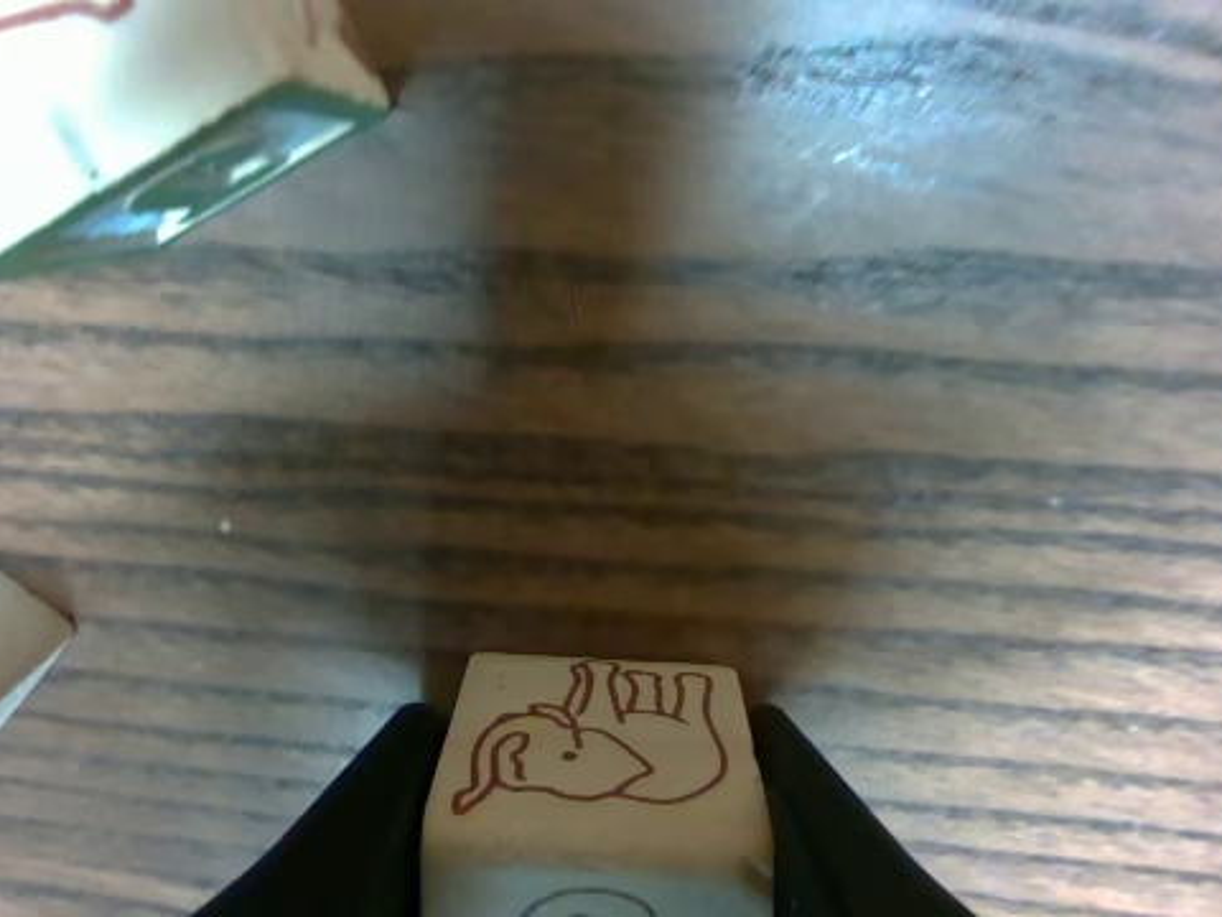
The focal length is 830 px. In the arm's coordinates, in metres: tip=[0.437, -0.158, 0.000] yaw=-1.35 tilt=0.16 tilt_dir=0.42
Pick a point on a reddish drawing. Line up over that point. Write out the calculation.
Reddish drawing: pixel (571, 750)
Spot straight below the gripper: (563, 725)
Gap right in the picture ≈ 0.001 m
Gap up in the picture ≈ 0.010 m (measured parallel to the ground, though from here the point appears below the landing spot)
Picture right, in the arm's axes = (cos(yaw), sin(yaw)) = (cos(-1.35), sin(-1.35)) = (0.219, -0.976)
Picture up, in the arm's axes = (-sin(yaw), cos(yaw)) = (0.976, 0.219)
Move = gap right × picture right + gap up × picture up = 0.001 × (0.219, -0.976) + 0.010 × (0.976, 0.219) = (0.010, 0.001) m
New position = tip + move = (0.437, -0.158) + (0.010, 0.001) = (0.447, -0.157) m
Length of the move = √(0.010² + 0.001²) = 0.010 m
Lined up before the move (within 0.02 m)? 0.010 < 0.02, so yes
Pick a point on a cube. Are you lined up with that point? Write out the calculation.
Cube: pixel (599, 818)
Spot straight below the gripper: (563, 725)
Gap right in the picture ≈ 0.004 m
Gap up in the picture ≈ 0.009 m (measured parallel to the ground, though from here the point appears below the landing spot)
Picture right, in the arm's axes = (cos(yaw), sin(yaw)) = (cos(-1.35), sin(-1.35)) = (0.219, -0.976)
Picture up, in the arm's axes = (-sin(yaw), cos(yaw)) = (0.976, 0.219)
Move = gap right × picture right + gap up × picture up = 0.004 × (0.219, -0.976) + 0.009 × (0.976, 0.219) = (0.010, -0.002) m
New position = tip + move = (0.437, -0.158) + (0.010, -0.002) = (0.447, -0.160) m
Length of the move = √(0.010² + (-0.002)²) = 0.010 m
Lined up (within 0.02 m)? 0.010 < 0.02, so yes
